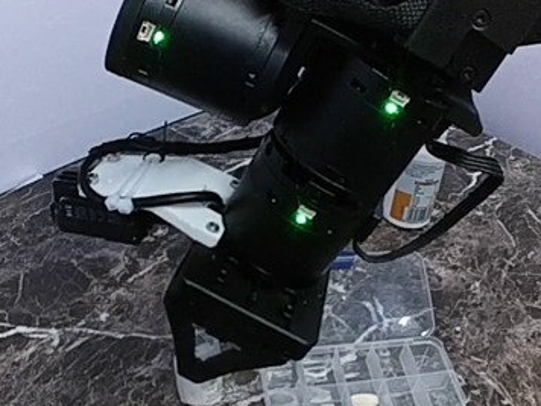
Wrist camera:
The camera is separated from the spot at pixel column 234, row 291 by 215 mm.
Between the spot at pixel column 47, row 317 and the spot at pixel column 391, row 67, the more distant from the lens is the spot at pixel column 47, row 317.
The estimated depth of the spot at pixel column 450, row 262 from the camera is 442 mm.
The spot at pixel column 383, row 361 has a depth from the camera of 347 mm.
